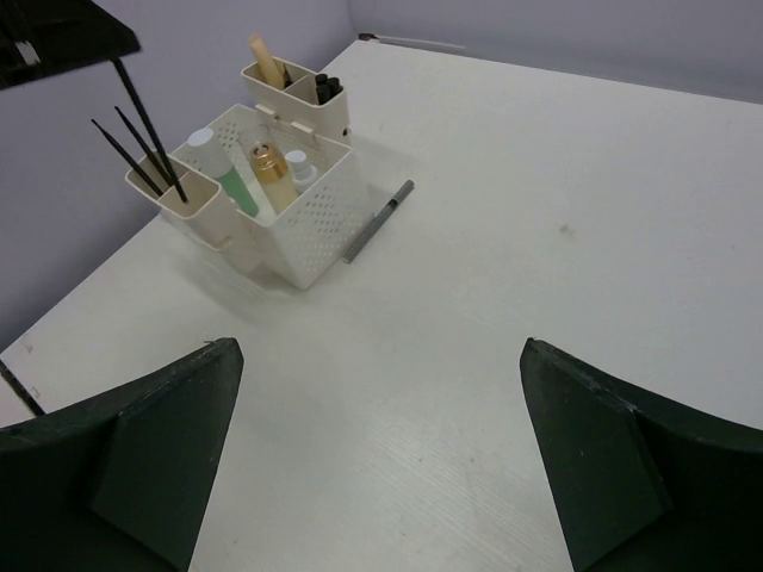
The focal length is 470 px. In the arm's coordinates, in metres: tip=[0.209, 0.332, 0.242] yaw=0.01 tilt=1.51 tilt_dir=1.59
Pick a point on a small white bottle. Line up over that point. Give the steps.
Small white bottle: pixel (299, 166)
Where the gripper would land: (453, 512)
Error right in the picture ≈ -0.109 m
Error up in the picture ≈ 0.288 m
Picture right, in the arm's axes = (cos(yaw), sin(yaw)) = (cos(0.01), sin(0.01)) = (1.000, 0.010)
Picture up, in the arm's axes = (-sin(yaw), cos(yaw)) = (-0.010, 1.000)
Move = error right × picture right + error up × picture up = -0.109 × (1.000, 0.010) + 0.288 × (-0.010, 1.000) = (-0.112, 0.287) m
Goal = tip + move = (0.209, 0.332) + (-0.112, 0.287) = (0.097, 0.619) m
Distance to move = √((-0.112)² + 0.287²) = 0.308 m
Lined up before moving (within 0.02 m)? 0.308 ≥ 0.02, so no
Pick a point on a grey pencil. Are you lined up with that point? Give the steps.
Grey pencil: pixel (379, 221)
Where the gripper would land: (453, 512)
Error right in the picture ≈ -0.053 m
Error up in the picture ≈ 0.300 m
Picture right, in the arm's axes = (cos(yaw), sin(yaw)) = (cos(0.01), sin(0.01)) = (1.000, 0.010)
Picture up, in the arm's axes = (-sin(yaw), cos(yaw)) = (-0.010, 1.000)
Move = error right × picture right + error up × picture up = -0.053 × (1.000, 0.010) + 0.300 × (-0.010, 1.000) = (-0.056, 0.299) m
Goal = tip + move = (0.209, 0.332) + (-0.056, 0.299) = (0.153, 0.631) m
Distance to move = √((-0.056)² + 0.299²) = 0.304 m
Lined up (within 0.02 m)? 0.304 ≥ 0.02, so no
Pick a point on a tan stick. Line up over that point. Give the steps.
Tan stick: pixel (265, 56)
Where the gripper would land: (453, 512)
Error right in the picture ≈ -0.143 m
Error up in the picture ≈ 0.415 m
Picture right, in the arm's axes = (cos(yaw), sin(yaw)) = (cos(0.01), sin(0.01)) = (1.000, 0.010)
Picture up, in the arm's axes = (-sin(yaw), cos(yaw)) = (-0.010, 1.000)
Move = error right × picture right + error up × picture up = -0.143 × (1.000, 0.010) + 0.415 × (-0.010, 1.000) = (-0.147, 0.414) m
Goal = tip + move = (0.209, 0.332) + (-0.147, 0.414) = (0.062, 0.746) m
Distance to move = √((-0.147)² + 0.414²) = 0.439 m
Lined up before moving (within 0.02 m)? 0.439 ≥ 0.02, so no
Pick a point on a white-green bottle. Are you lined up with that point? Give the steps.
White-green bottle: pixel (227, 168)
Where the gripper would land: (453, 512)
Error right in the picture ≈ -0.208 m
Error up in the picture ≈ 0.339 m
Picture right, in the arm's axes = (cos(yaw), sin(yaw)) = (cos(0.01), sin(0.01)) = (1.000, 0.010)
Picture up, in the arm's axes = (-sin(yaw), cos(yaw)) = (-0.010, 1.000)
Move = error right × picture right + error up × picture up = -0.208 × (1.000, 0.010) + 0.339 × (-0.010, 1.000) = (-0.211, 0.337) m
Goal = tip + move = (0.209, 0.332) + (-0.211, 0.337) = (-0.002, 0.669) m
Distance to move = √((-0.211)² + 0.337²) = 0.398 m
Lined up (within 0.02 m)? 0.398 ≥ 0.02, so no
